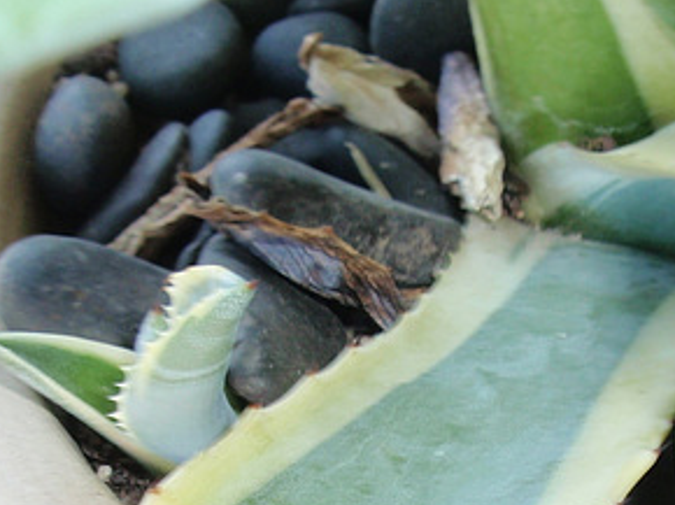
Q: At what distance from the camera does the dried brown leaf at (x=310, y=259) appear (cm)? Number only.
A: 51.5
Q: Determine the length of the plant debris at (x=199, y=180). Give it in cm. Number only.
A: 8.4
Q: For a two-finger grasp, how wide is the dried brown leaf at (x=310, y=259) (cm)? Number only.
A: 1.9
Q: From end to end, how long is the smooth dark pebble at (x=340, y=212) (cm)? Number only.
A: 7.9
